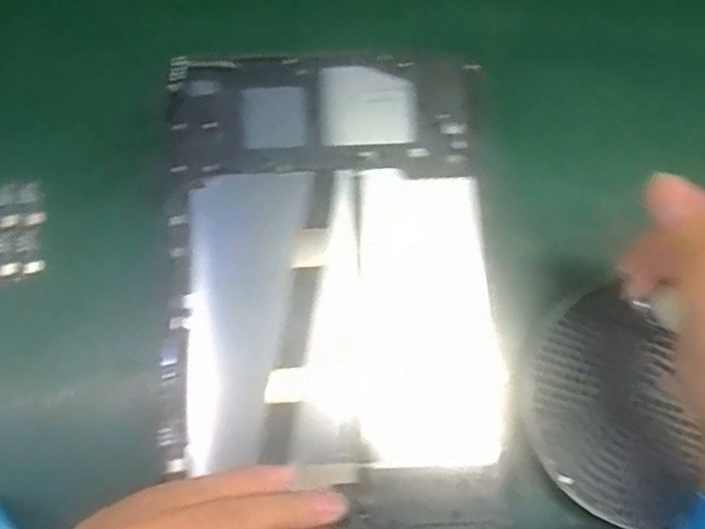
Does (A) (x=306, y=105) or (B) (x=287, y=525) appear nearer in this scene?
(B) (x=287, y=525)

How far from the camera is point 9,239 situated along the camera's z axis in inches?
12.57

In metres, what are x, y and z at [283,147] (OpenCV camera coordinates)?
(-0.033, -0.055, 0.301)

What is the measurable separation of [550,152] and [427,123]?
2.41 inches

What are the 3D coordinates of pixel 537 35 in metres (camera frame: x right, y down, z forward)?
(0.100, -0.124, 0.341)

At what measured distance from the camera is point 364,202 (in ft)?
0.969

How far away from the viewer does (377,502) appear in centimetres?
26.6

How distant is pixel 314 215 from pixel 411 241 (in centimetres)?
4.7

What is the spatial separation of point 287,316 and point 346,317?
27 mm

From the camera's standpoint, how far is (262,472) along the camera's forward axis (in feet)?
0.865

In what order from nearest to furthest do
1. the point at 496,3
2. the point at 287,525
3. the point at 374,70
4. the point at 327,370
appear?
the point at 287,525 < the point at 327,370 < the point at 374,70 < the point at 496,3

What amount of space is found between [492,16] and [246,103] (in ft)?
0.479

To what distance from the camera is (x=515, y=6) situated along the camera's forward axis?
351mm

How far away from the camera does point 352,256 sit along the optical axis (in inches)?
11.39

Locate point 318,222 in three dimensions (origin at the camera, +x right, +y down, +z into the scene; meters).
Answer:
(-0.016, -0.020, 0.295)

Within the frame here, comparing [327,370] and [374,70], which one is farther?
[374,70]

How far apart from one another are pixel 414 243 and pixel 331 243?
1.49 inches

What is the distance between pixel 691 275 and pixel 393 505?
5.89 inches

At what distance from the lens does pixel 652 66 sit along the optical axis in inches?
12.90

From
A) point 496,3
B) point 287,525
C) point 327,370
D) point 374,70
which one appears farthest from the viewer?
point 496,3

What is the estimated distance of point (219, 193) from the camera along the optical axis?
0.298m

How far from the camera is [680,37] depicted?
336 mm
